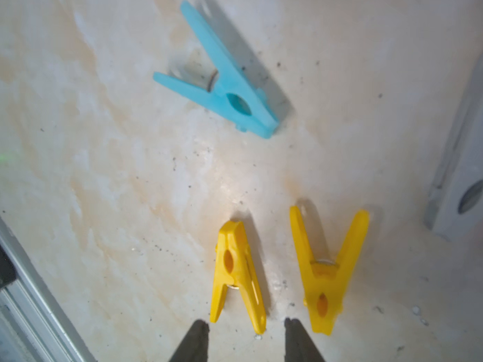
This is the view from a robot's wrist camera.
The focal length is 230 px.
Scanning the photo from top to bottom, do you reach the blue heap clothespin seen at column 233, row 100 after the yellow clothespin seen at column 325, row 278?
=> No.
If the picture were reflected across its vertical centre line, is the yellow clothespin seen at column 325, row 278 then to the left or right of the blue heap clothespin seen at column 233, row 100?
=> Left.
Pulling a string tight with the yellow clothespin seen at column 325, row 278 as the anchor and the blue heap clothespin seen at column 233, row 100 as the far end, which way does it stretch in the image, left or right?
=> Left.
